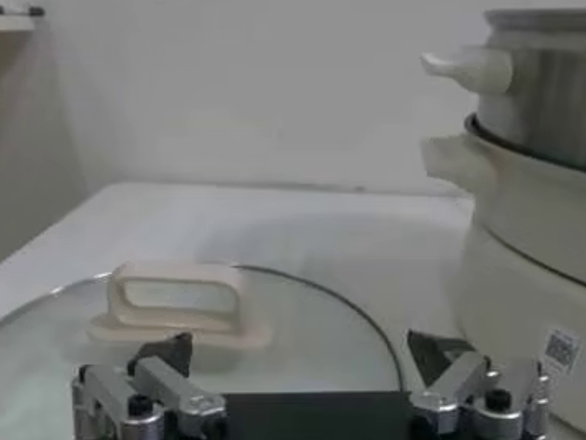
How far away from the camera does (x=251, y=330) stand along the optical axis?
33.5 cm

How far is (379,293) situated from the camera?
454 millimetres

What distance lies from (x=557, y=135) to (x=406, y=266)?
24.8 centimetres

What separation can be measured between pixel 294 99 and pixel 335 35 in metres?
0.090

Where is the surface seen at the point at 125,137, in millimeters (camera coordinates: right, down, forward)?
(-224, -110, 710)

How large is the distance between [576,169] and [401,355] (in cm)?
17.4

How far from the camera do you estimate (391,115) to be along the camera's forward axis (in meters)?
0.670

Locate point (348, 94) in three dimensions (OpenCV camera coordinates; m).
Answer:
(0.068, -0.154, 0.666)

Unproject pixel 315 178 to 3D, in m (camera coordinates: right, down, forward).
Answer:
(0.029, -0.055, 0.706)

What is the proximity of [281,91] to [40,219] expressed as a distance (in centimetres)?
39.3

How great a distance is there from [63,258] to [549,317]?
40.7 cm

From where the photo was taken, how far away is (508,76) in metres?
0.299

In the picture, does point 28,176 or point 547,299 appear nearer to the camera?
point 547,299

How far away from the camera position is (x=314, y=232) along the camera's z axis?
1.883 feet

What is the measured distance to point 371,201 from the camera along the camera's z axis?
670 mm

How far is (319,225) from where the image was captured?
590 mm

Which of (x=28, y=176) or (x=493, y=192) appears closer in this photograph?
(x=493, y=192)

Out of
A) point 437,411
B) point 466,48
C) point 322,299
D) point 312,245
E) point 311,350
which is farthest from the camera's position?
point 312,245

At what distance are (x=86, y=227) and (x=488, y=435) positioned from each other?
1.644 ft

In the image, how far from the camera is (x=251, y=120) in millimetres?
688

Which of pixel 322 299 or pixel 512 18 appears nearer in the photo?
pixel 512 18

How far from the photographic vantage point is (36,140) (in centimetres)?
72.0

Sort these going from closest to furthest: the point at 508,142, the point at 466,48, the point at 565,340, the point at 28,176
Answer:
the point at 565,340 < the point at 508,142 < the point at 466,48 < the point at 28,176
